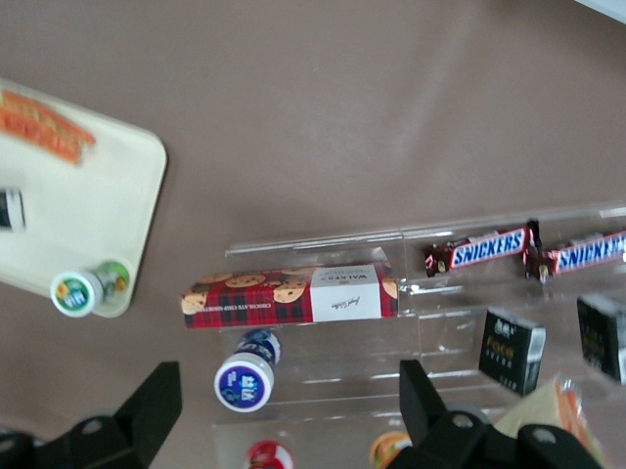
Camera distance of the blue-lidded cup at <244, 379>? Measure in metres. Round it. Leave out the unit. 0.36
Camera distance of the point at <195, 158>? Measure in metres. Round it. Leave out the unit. 0.50
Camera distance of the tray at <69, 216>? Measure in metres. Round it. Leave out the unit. 0.52
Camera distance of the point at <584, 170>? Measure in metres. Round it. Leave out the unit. 0.47
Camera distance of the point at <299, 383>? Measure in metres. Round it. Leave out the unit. 0.54
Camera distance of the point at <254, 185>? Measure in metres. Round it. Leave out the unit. 0.50
